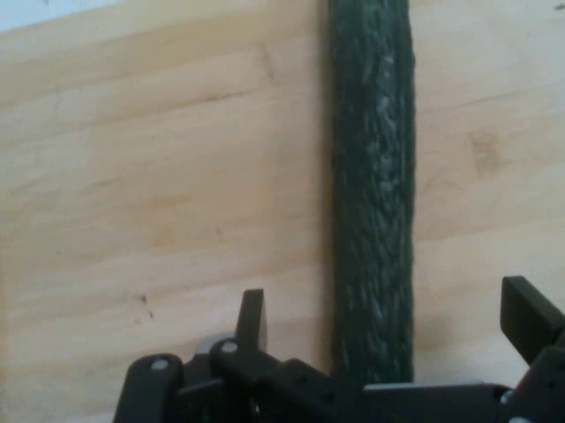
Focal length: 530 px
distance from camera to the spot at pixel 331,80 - 11 in
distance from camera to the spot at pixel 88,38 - 11 in
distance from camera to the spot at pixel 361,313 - 9 in
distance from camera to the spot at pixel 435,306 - 10 in
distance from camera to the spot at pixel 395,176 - 9 in
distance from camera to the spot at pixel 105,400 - 10 in
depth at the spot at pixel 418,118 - 10 in
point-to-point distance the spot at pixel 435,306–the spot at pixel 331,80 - 5 in
